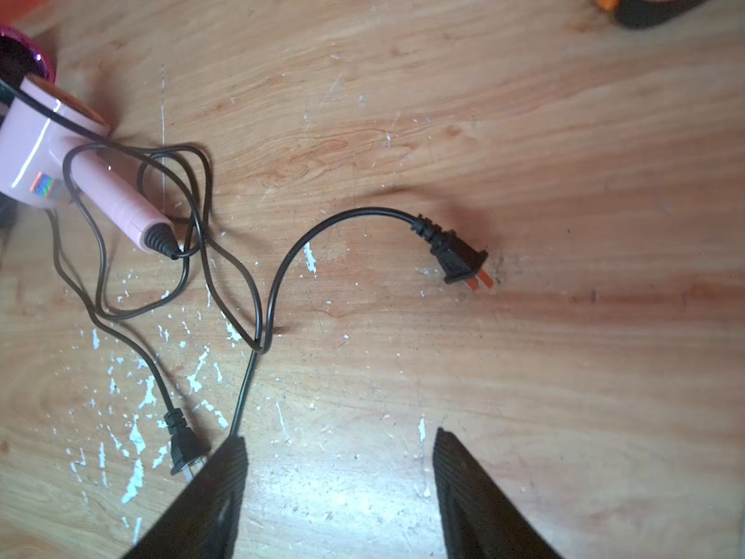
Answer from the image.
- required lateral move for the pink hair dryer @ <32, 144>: Left
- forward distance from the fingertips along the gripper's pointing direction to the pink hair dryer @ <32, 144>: 10.7 in
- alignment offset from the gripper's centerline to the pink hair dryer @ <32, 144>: 12.4 in left, 2.2 in up
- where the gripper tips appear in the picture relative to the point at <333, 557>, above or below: Above
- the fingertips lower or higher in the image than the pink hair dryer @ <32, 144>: Lower
